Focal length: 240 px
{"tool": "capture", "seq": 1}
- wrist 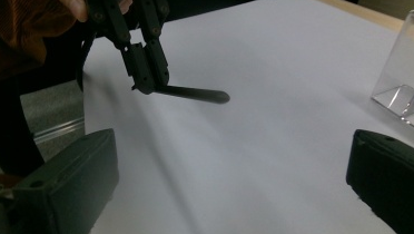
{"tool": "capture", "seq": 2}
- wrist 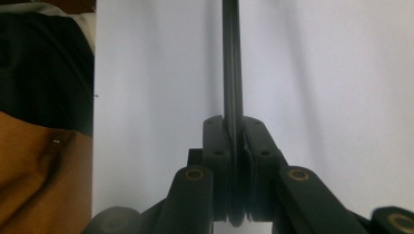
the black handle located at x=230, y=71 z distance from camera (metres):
0.088
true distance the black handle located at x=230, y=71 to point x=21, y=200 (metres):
0.239
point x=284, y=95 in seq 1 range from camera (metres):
0.308
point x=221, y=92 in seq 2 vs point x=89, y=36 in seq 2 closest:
point x=221, y=92 in seq 2
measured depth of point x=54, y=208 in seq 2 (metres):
0.232
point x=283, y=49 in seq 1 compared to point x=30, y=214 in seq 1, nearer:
point x=30, y=214 in seq 1
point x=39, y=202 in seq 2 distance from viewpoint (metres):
0.230
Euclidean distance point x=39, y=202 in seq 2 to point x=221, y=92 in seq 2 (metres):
0.205
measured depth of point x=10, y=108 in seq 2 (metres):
0.216
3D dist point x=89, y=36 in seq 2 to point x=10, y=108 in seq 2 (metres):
0.137
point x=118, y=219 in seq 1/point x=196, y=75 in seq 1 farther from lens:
point x=196, y=75 in seq 1
